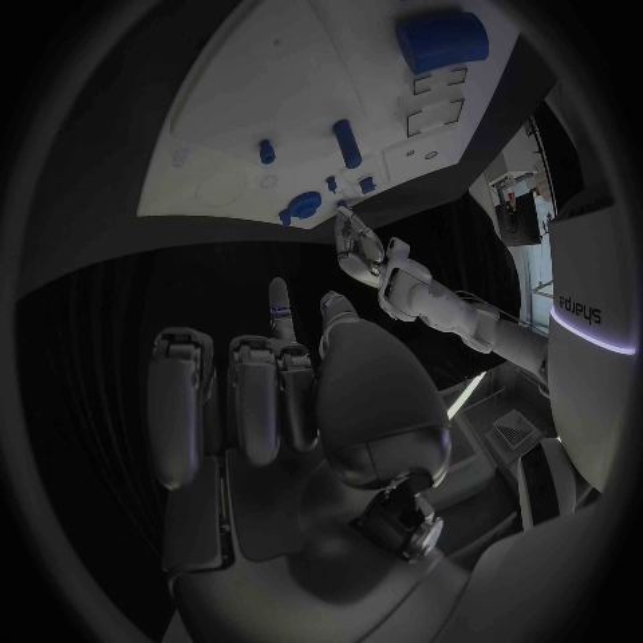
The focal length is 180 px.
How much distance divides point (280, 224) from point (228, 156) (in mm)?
245

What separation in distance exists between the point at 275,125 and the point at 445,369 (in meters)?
1.452

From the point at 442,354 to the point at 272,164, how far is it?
1355mm

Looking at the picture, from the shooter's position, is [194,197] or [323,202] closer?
[194,197]

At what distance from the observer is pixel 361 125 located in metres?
0.142

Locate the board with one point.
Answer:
(268, 94)

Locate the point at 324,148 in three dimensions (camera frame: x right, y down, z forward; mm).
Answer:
(8, -148, 157)

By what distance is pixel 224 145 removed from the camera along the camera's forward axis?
0.349 ft

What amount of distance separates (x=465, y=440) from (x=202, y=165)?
2890mm

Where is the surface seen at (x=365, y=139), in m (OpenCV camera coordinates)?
(0.058, -0.179, 0.174)

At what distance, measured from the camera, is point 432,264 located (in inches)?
39.56

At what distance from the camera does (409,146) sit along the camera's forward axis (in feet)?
0.622

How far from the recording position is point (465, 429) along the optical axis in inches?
70.01

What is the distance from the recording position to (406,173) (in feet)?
0.912

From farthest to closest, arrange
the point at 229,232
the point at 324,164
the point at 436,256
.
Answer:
the point at 436,256, the point at 229,232, the point at 324,164

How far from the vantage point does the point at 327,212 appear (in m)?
0.391

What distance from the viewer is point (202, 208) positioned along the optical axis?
0.623 feet

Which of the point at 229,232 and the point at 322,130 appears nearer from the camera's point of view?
the point at 322,130
